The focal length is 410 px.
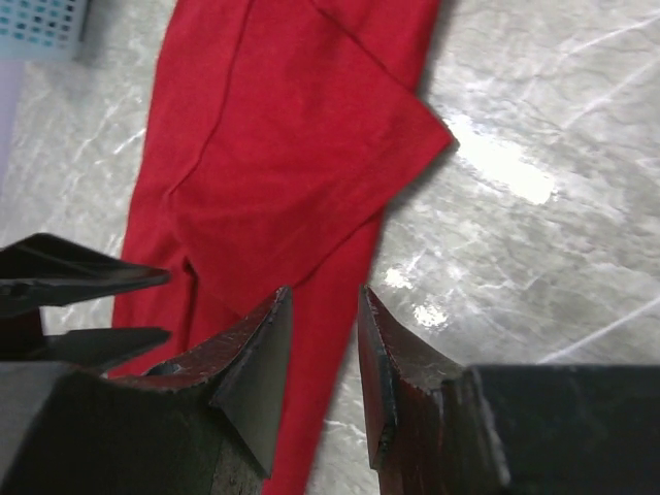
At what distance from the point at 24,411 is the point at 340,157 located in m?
0.216

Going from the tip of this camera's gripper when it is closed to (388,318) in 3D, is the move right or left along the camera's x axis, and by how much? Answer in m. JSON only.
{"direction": "right", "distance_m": 0.019}

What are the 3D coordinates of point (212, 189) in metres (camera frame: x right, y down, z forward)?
(-0.093, -0.042, 0.302)

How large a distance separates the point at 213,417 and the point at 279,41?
253 mm

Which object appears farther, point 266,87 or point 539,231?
point 266,87

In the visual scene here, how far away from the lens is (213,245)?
0.931ft

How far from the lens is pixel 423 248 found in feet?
0.703

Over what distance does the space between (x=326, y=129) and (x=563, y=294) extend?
0.154 metres

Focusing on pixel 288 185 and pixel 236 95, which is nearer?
pixel 288 185

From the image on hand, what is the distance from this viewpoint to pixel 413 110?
0.208 metres

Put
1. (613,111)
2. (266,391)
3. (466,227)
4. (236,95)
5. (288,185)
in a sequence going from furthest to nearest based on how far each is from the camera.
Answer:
(236,95) > (288,185) > (466,227) > (613,111) > (266,391)

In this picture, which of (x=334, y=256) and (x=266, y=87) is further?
(x=266, y=87)

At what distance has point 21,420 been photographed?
3.1 cm

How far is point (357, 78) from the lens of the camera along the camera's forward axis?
0.228 meters

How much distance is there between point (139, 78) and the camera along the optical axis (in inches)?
15.16

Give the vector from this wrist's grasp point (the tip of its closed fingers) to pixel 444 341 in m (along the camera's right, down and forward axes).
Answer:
(0.060, 0.031, 0.058)

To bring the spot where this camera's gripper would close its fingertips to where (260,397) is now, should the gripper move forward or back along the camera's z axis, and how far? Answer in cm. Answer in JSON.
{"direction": "back", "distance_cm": 5.3}

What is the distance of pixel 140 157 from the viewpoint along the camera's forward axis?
38.6 cm

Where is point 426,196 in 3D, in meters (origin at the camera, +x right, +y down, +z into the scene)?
(0.046, -0.026, 0.213)

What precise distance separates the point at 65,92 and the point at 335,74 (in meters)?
0.428

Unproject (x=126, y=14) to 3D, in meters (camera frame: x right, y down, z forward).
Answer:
(-0.211, -0.230, 0.400)

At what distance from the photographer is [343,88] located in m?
0.234

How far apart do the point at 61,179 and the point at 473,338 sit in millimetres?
529

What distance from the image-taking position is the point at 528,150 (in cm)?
18.3

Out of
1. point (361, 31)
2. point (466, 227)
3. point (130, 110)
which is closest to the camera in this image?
point (466, 227)

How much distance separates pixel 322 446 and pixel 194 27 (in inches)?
12.59

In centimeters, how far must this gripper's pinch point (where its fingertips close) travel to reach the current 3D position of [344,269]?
8.7
